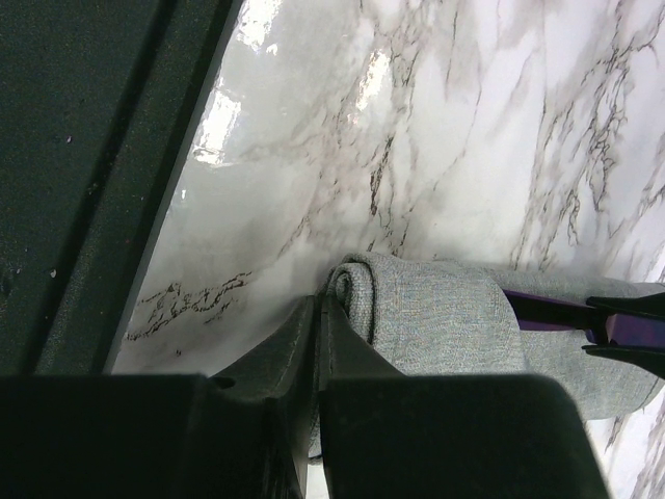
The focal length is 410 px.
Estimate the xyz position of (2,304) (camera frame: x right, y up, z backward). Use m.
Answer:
(-0.088, -0.014, -0.106)

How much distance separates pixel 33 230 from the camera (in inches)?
4.18

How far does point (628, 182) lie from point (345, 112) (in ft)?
0.68

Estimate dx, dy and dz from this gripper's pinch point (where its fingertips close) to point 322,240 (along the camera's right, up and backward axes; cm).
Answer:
(0.1, 2.4, -0.2)

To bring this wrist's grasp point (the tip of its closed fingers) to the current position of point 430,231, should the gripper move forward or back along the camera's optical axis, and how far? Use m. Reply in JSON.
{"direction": "forward", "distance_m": 0.028}

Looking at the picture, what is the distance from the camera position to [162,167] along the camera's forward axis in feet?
0.39

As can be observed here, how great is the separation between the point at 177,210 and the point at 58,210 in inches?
1.19

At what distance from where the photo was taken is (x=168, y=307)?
0.13 metres

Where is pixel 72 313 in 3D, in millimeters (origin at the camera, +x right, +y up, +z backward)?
(-75, -18, -116)

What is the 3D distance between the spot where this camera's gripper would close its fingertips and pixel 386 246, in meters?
0.04

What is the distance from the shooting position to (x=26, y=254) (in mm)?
106

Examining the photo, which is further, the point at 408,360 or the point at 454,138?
the point at 454,138

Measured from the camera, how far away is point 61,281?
0.368ft

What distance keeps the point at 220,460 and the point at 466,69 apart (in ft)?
0.55

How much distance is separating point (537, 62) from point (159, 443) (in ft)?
0.70

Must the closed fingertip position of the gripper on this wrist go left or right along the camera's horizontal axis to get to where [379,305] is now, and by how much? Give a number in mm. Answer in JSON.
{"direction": "right", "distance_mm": 21}

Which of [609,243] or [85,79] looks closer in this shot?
[85,79]

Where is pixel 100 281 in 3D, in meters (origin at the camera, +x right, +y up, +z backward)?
(-0.068, -0.009, -0.118)

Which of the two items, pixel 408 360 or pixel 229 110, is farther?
pixel 408 360

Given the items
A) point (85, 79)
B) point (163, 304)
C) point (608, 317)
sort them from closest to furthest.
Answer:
point (85, 79) → point (163, 304) → point (608, 317)

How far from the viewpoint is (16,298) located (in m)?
0.11

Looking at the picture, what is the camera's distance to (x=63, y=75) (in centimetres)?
10.1

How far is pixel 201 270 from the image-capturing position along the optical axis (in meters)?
0.13

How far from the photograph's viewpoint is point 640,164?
25.3cm

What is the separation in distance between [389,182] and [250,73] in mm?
65

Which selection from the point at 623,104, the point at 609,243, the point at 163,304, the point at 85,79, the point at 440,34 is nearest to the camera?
the point at 85,79
